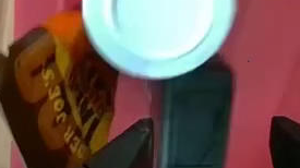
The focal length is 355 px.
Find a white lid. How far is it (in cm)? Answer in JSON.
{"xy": [159, 0], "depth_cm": 10.2}
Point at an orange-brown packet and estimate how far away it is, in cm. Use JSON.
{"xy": [52, 106], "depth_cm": 11.7}
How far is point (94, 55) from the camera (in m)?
0.150
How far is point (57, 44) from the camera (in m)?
0.124
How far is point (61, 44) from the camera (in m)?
0.126
